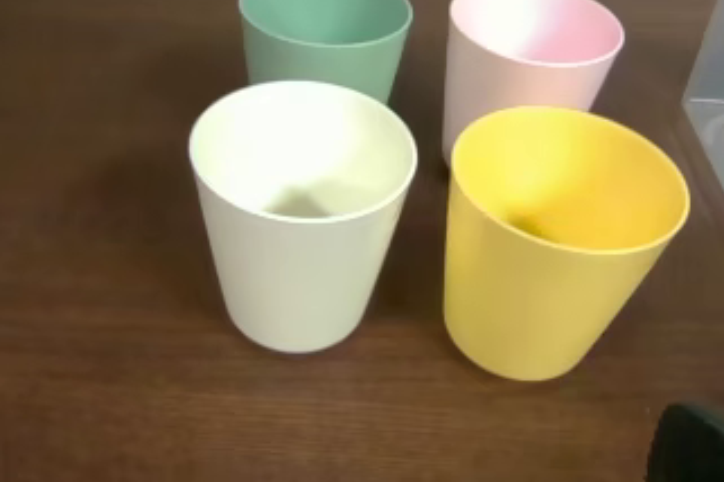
On a round trip from its current spot to the pink plastic cup seen at (535, 41) and back, does the gripper's outbound leg head left in the camera view? no
If the pink plastic cup seen at (535, 41) stays put and the green cup seen at (323, 14) is nudged so they touch, which way is the green cup seen at (323, 14) nudged, right or left, as the camera sees it? right
To slide the green cup seen at (323, 14) until it touches the yellow plastic cup seen at (569, 192), which way, left or right, must the green cup seen at (323, 14) be pushed as seen in the image? right
If the gripper's lateral error is its position minus the yellow plastic cup seen at (569, 192)'s, with rightward positive in the camera view, is that error positive or negative? negative
